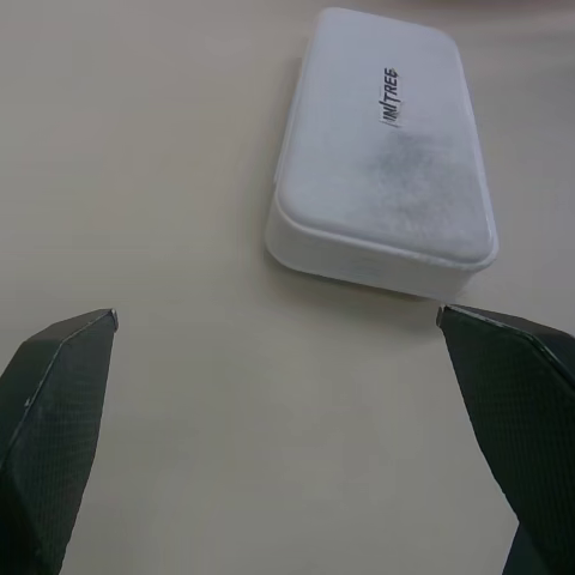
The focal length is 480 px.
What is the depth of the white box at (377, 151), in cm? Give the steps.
Real size ≈ 8.3 cm
Edge pixels: (284, 133), (484, 173)
Size in pixels = √((484 − 284)² + (173 − 133)²) = 204 px
Distance = focal length × real size / size in pixels = 480 × 8.3 / 204 = 19.5 cm
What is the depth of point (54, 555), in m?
0.064
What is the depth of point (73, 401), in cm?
7.4
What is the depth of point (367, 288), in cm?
19.0
